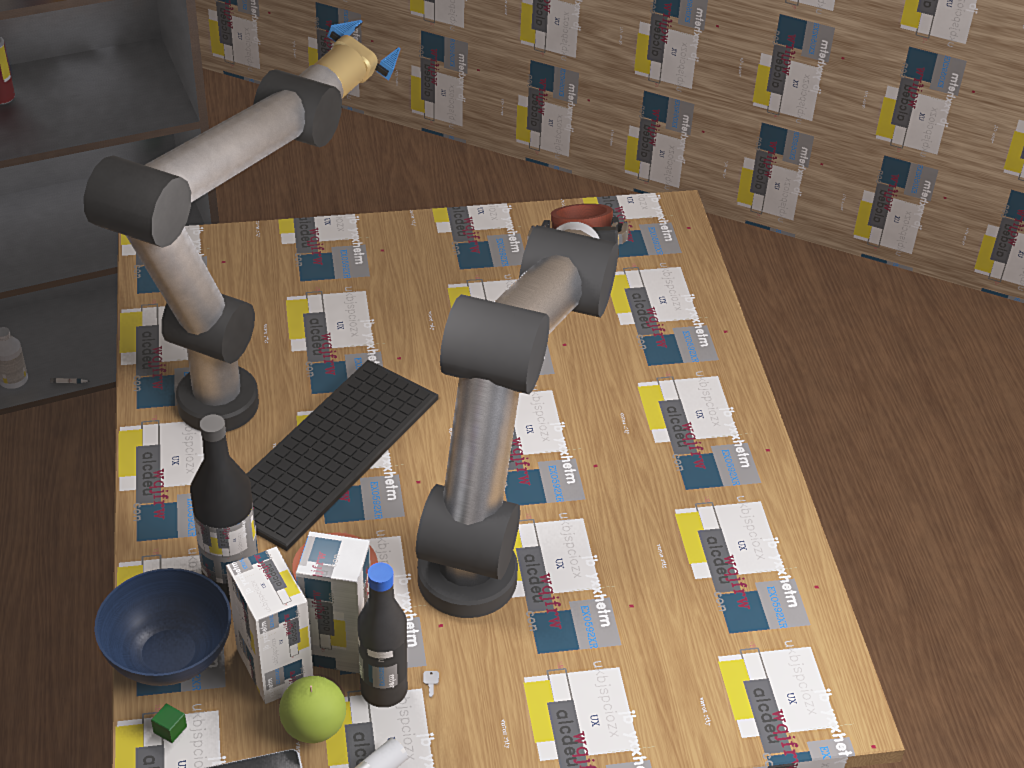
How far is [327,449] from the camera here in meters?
2.45

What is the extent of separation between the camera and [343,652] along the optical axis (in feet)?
7.12

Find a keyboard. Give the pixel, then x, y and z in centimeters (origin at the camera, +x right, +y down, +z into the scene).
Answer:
(332,450), at (-25.6, 9.5, 244.9)

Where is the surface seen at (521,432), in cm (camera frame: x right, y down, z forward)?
(1.4, 7.1, 251.1)

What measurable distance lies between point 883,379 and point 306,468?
6.042 feet

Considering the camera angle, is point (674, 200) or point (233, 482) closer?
point (233, 482)

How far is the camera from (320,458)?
7.996 ft

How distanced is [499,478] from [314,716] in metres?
0.37

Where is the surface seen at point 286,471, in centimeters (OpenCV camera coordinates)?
(-31.8, 12.3, 242.1)

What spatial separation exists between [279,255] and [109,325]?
1241 mm

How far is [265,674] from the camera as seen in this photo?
211.7cm

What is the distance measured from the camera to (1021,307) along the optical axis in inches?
160.14

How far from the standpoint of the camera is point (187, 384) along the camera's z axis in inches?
98.76

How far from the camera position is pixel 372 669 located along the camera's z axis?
2107mm

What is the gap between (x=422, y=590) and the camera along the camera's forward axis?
2.28 meters

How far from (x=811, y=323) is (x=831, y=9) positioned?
2.359ft

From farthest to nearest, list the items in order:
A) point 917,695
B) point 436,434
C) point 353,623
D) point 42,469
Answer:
point 42,469 → point 917,695 → point 436,434 → point 353,623

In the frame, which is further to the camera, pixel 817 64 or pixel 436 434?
pixel 817 64

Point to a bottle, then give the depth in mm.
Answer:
[221, 506], 2139 mm
